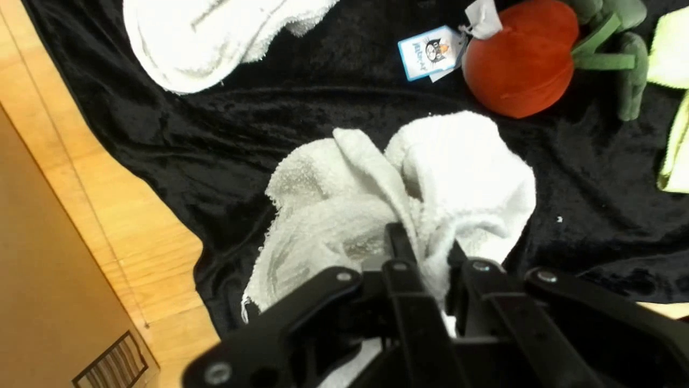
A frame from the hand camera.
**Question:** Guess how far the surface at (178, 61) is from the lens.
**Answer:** It's 296 millimetres away.

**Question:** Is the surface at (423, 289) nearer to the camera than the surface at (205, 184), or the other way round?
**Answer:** Pretty sure it's the surface at (423, 289).

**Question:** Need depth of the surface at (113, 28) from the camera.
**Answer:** Looks like 315 millimetres.

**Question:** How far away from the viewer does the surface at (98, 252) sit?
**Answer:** I'd say 343 millimetres.

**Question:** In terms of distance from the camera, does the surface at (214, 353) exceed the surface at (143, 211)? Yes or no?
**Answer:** No.

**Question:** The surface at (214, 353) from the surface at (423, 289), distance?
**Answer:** It comes to 56 millimetres.

